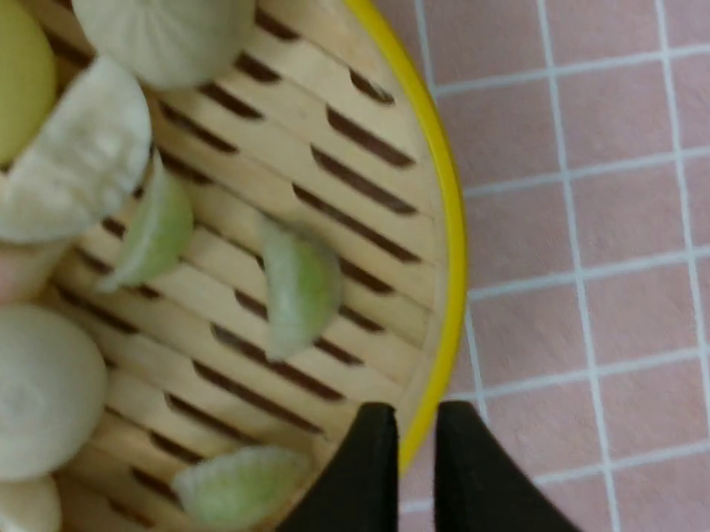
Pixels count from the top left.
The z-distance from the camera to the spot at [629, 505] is 0.28 metres.
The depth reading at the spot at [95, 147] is 0.21 metres.
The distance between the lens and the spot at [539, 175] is 0.27 metres.
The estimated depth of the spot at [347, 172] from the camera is 0.22 metres.
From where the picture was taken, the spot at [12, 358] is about 0.20 metres away.
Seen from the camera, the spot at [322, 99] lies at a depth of 0.22 metres.
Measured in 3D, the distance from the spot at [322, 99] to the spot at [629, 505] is 0.21 metres.
